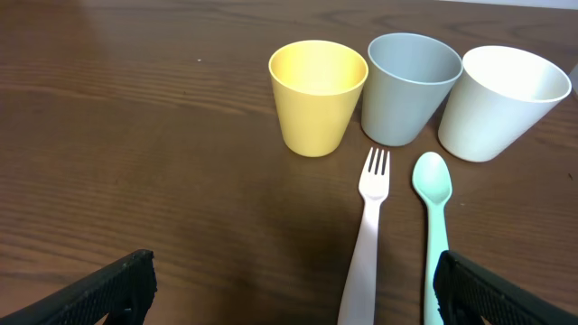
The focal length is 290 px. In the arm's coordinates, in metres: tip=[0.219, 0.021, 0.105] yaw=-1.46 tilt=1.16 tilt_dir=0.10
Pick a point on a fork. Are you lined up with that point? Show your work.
Fork: at (358, 299)
Going straight down, the gripper lands: below the image
Error right in the image: about 0.048 m
Error up in the image: about 0.021 m
Image right, in the arm's axes = (cos(yaw), sin(yaw)) = (cos(-1.46), sin(-1.46)) = (0.111, -0.994)
Image up, in the arm's axes = (-sin(yaw), cos(yaw)) = (0.994, 0.111)
Move = error right * image right + error up * image up = 0.048 * (0.111, -0.994) + 0.021 * (0.994, 0.111) = (0.026, -0.045) m
Goal = tip + move = (0.219, 0.021) + (0.026, -0.045) = (0.245, -0.024) m
Distance to move = sqrt(0.026^2 + (-0.045)^2) = 0.052 m
Lined up (within 0.02 m)? 0.052 >= 0.02, so no
